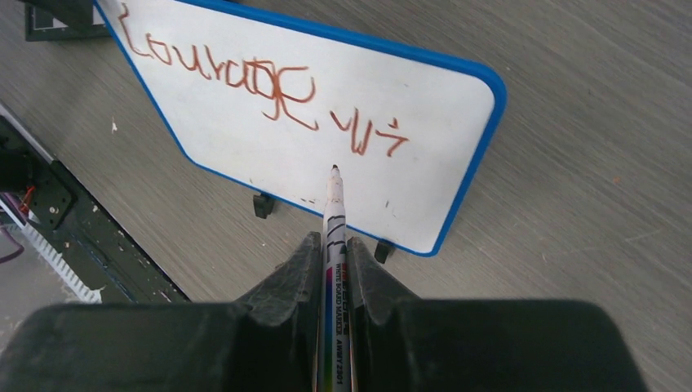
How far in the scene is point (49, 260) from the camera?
518 millimetres

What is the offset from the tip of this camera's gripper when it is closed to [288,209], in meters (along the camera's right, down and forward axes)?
(-0.058, -0.008, 0.257)

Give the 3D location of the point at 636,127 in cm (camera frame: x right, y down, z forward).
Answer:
(26.0, -6.4, 30.8)

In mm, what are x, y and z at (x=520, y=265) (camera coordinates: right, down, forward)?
(173, 63, 341)

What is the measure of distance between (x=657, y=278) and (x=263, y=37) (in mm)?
380

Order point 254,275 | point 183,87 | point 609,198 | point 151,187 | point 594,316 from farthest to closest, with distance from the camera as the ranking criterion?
point 151,187, point 254,275, point 609,198, point 183,87, point 594,316

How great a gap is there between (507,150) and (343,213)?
0.811ft

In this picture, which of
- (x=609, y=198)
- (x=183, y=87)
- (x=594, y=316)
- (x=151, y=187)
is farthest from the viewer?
(x=151, y=187)

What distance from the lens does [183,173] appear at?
0.446m

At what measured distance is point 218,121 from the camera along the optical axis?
1.010 ft

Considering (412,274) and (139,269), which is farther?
(139,269)

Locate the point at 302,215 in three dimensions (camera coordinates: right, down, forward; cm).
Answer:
(-4.5, 1.7, 40.2)

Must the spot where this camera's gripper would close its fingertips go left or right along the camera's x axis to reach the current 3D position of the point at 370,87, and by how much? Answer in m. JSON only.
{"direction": "right", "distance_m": 0.019}

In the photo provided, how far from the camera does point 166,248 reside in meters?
0.460

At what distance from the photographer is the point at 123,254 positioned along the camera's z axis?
48.0 cm

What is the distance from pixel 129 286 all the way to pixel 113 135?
0.679ft

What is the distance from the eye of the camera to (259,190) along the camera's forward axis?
383 mm

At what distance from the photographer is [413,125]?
0.209 metres

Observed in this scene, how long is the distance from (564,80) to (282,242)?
0.329 metres

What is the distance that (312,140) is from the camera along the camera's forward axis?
0.260 m

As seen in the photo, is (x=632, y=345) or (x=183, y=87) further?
(x=632, y=345)

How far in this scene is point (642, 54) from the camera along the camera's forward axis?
30.4 centimetres

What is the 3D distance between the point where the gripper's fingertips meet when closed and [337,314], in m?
0.040

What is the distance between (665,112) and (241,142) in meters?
0.371

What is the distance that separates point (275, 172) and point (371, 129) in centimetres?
13.1

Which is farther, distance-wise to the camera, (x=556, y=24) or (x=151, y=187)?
(x=151, y=187)

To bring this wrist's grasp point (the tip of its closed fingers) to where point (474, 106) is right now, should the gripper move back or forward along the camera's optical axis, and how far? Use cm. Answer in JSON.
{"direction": "forward", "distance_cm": 3.5}
